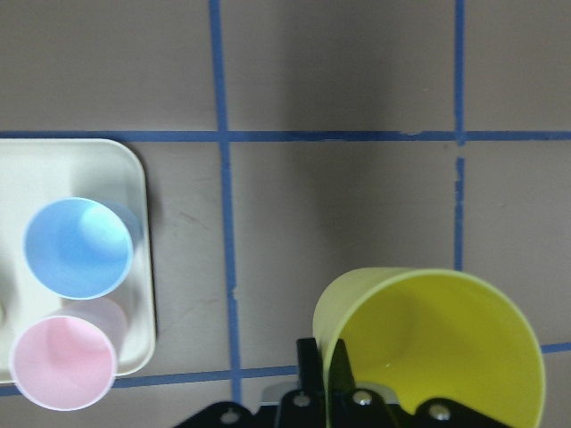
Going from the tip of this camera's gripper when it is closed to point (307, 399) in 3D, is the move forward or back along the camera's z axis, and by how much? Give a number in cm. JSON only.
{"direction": "back", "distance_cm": 4.6}

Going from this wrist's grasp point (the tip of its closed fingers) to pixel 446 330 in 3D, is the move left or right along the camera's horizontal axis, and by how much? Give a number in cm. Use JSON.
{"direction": "right", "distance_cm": 6.7}

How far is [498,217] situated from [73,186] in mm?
428

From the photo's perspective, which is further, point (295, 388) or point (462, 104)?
point (462, 104)

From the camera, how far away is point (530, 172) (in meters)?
0.441

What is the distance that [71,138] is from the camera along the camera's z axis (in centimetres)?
37.5

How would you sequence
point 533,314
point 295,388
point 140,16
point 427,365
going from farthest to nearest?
point 533,314
point 140,16
point 427,365
point 295,388

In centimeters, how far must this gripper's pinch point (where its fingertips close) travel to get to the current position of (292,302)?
26.6

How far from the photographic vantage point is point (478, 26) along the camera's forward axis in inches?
16.28

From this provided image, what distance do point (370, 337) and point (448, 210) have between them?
24.1cm

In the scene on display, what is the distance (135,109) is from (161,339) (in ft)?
0.732

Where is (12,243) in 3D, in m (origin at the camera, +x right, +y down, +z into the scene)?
(-0.253, 0.028, 0.374)

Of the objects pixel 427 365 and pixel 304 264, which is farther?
pixel 304 264

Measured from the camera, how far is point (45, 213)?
0.327m

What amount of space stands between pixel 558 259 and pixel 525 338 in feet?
1.154

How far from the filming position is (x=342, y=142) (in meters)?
0.410

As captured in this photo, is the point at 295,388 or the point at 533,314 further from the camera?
the point at 533,314

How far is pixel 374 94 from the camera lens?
40.8cm

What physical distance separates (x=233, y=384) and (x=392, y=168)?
10.86 inches

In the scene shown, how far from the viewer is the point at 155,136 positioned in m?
0.385

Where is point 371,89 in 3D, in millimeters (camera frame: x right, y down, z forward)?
(81, -122, 407)

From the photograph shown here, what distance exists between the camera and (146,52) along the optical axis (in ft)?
1.232

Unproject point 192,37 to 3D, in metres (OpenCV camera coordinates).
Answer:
(-0.089, -0.162, 0.379)

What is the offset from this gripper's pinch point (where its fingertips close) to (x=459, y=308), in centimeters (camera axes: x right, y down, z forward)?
(7.0, -1.3, 3.6)

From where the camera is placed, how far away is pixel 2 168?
368mm

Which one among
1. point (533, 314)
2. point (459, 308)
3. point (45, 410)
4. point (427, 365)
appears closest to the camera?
point (459, 308)
